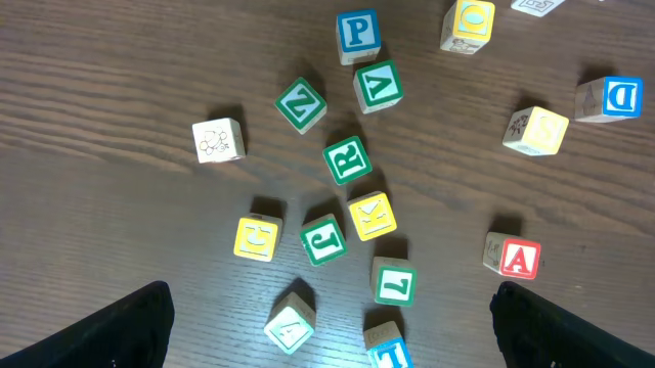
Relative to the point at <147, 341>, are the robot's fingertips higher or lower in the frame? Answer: The robot's fingertips are higher in the frame.
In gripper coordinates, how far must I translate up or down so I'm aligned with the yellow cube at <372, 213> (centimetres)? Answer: The up/down move of the end effector in its own frame that lines it up with the yellow cube at <372, 213> is 6.0 cm down.
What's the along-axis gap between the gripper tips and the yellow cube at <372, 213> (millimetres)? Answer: 150 mm.
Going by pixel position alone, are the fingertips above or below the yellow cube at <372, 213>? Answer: The fingertips appear below the yellow cube at <372, 213> in the picture.
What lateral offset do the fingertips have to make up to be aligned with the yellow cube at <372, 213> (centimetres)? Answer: For the yellow cube at <372, 213>: 3.3 cm to the right.
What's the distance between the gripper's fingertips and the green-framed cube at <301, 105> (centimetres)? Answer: Around 18.4 cm to the green-framed cube at <301, 105>.
